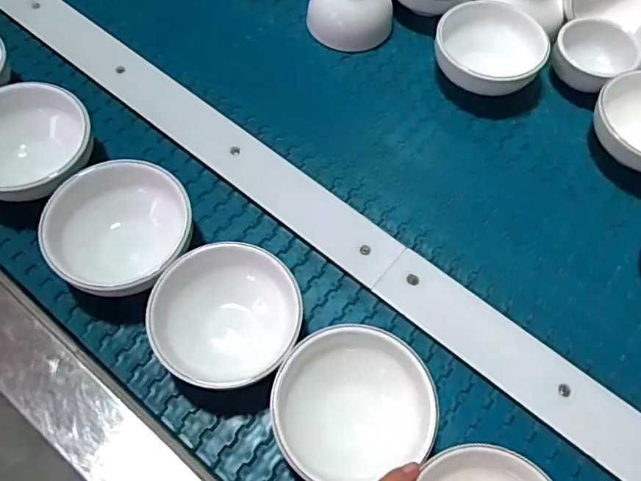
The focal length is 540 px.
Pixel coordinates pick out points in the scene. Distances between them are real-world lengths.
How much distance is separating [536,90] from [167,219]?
0.41 meters

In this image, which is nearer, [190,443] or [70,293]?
[190,443]

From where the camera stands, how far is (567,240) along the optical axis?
19.87 inches

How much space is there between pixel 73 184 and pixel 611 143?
0.49 metres

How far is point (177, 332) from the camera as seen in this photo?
1.410ft

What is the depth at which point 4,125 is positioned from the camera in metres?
0.49

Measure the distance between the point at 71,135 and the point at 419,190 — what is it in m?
0.34

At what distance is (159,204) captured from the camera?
46.3 cm

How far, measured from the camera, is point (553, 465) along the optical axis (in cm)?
41.0

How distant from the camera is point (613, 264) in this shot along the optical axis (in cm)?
49.3

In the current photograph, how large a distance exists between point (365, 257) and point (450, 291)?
8.1 cm

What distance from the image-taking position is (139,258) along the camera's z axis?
476 millimetres

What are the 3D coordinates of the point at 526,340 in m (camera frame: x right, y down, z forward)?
(0.174, 0.085, 0.455)

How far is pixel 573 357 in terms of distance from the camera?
0.45m

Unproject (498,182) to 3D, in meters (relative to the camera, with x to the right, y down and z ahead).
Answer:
(0.178, -0.058, 0.537)

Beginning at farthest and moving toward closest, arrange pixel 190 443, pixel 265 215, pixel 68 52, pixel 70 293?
pixel 68 52 > pixel 265 215 > pixel 70 293 > pixel 190 443

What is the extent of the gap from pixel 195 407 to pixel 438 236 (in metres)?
0.26

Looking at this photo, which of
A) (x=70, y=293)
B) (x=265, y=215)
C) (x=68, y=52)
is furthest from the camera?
(x=68, y=52)

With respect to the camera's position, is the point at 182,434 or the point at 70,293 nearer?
the point at 182,434

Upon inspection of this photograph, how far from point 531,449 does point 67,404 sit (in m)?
0.34

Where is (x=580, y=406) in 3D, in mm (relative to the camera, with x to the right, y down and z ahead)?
(208, 133, 431)

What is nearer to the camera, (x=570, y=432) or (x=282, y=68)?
(x=570, y=432)

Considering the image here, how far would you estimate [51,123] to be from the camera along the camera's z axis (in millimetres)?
498
